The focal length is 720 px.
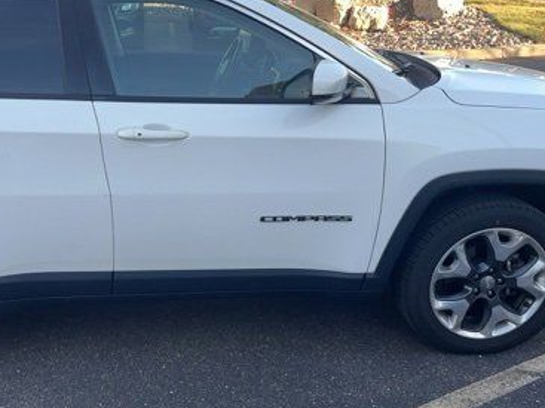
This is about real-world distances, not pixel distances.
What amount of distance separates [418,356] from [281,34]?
163 cm

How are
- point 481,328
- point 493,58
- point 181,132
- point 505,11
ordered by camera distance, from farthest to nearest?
point 505,11
point 493,58
point 481,328
point 181,132

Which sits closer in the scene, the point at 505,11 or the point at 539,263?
the point at 539,263

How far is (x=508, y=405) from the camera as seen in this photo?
3149 mm

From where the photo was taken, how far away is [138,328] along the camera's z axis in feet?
11.9

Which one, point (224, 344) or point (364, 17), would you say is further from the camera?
point (364, 17)

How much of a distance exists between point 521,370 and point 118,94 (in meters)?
2.20

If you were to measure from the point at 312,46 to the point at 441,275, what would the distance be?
1.19m

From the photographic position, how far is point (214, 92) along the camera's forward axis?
3063mm

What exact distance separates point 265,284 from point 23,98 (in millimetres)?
1323

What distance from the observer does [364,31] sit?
13.9 metres

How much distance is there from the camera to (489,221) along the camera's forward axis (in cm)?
333

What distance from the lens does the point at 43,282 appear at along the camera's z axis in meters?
3.04

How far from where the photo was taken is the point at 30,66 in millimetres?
2928

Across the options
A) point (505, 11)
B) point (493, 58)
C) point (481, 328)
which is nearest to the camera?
point (481, 328)

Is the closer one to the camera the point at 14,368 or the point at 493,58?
the point at 14,368

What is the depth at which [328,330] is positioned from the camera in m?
3.72

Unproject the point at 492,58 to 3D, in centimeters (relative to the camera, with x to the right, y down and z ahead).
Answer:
(356, -237, 1241)

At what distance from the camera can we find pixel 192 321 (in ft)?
12.3

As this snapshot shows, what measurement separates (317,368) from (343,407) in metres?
0.31

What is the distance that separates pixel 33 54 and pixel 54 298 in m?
1.06

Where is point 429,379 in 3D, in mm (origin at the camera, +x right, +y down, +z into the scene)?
(702, 790, 3324)

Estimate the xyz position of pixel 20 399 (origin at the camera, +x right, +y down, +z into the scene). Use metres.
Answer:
(-1.09, 0.85, 3.01)
